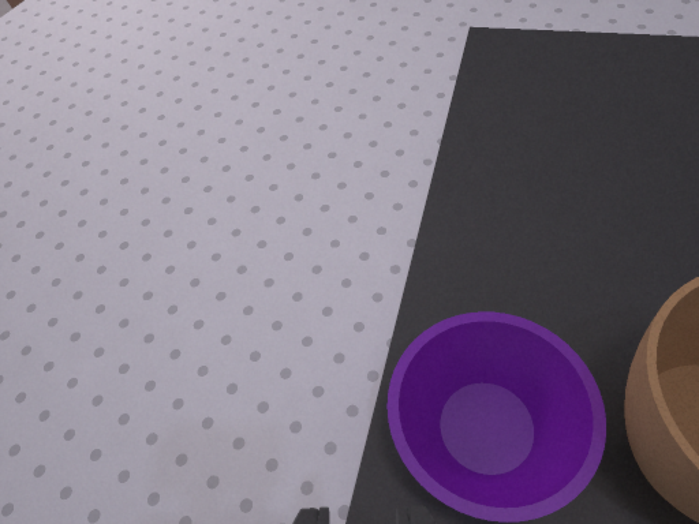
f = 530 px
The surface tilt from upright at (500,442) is 90 deg.
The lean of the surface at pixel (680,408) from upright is 90 deg.
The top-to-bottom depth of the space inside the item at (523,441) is 0.031 m.
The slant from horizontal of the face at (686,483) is 85 deg.
